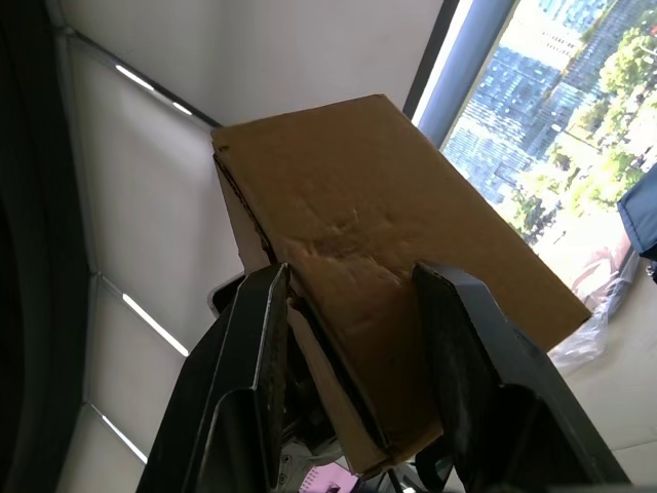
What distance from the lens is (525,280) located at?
11.3cm

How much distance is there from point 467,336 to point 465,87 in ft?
3.05

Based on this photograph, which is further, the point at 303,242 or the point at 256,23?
the point at 256,23

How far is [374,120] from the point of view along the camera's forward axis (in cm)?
14.2

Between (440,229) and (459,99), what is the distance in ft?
2.89

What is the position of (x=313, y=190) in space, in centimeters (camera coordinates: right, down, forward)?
(-0.5, -1.6, 11.9)

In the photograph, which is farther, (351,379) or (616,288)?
(616,288)

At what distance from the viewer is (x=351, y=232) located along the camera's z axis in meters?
0.11

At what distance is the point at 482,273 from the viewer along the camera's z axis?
111mm

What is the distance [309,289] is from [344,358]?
1.9 centimetres

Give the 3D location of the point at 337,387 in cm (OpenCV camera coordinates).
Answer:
(0.2, 3.8, 10.9)

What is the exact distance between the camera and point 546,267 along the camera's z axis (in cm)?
11.9

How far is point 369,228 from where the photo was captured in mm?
113

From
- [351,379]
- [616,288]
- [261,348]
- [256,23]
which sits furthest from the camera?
[256,23]

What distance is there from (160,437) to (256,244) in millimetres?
73

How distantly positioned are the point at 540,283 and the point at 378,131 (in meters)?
0.07

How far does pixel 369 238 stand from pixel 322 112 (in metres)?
0.05

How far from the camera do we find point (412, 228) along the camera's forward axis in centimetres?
11.6

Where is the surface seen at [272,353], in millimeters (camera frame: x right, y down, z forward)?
(-11, 19, 74)

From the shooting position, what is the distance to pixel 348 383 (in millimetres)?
98

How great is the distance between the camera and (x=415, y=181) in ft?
0.42

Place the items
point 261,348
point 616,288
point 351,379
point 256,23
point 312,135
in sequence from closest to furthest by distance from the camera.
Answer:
point 261,348 → point 351,379 → point 312,135 → point 616,288 → point 256,23

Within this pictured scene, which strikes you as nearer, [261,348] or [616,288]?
[261,348]
